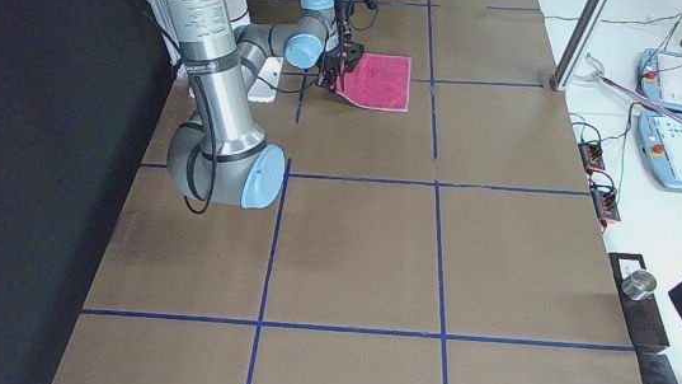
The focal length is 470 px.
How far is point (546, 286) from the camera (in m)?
1.07
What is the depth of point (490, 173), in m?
1.26
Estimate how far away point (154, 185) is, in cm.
123.2
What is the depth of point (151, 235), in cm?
114.7
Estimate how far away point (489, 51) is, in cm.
155.3
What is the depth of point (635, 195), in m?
1.34
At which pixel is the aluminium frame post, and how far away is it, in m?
(600, 4), 1.190 m
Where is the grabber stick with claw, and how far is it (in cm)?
(601, 76), 162.4 cm
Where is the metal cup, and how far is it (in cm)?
(638, 285), 108.1 cm
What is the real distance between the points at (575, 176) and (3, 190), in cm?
131.2
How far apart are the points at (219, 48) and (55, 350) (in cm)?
86.3
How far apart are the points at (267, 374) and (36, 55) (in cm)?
78.8
